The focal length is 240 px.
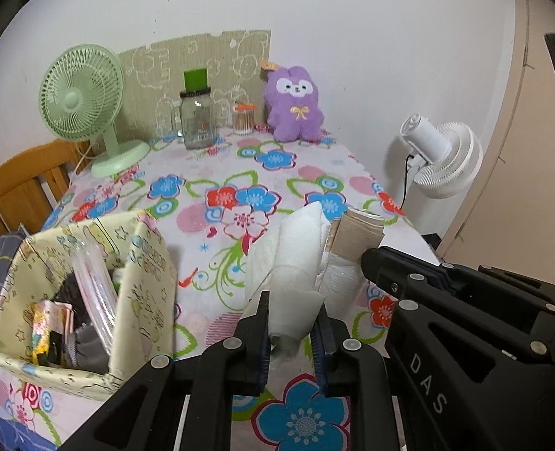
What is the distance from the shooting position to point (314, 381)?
0.567ft

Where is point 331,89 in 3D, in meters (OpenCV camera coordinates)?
(0.154, -0.404, 0.600)

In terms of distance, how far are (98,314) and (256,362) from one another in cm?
15.5

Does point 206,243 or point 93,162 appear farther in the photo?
point 93,162

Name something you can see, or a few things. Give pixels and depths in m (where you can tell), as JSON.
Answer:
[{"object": "green fan", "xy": [81, 96]}, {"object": "purple plush", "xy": [294, 104], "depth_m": 0.500}, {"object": "folded white cloth", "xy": [292, 253], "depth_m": 0.109}, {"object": "wooden chair", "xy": [18, 180]}, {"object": "floral tablecloth", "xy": [248, 184], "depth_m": 0.394}, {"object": "glass jar", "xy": [196, 117]}]

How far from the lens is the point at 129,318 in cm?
12.1

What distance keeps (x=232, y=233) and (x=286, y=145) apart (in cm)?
29.9

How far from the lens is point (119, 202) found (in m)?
0.37

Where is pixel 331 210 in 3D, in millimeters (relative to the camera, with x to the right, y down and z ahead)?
(81, -23, 348)

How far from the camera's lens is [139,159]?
0.49 m

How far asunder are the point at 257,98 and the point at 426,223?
1.10 metres

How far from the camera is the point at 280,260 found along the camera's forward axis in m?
0.11

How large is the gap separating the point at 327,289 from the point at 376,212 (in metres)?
0.25

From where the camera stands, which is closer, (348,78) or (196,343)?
(196,343)

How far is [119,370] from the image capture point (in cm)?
9.2

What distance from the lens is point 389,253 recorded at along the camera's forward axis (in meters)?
0.12

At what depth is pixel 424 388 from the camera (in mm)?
41

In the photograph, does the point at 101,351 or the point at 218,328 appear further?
the point at 218,328
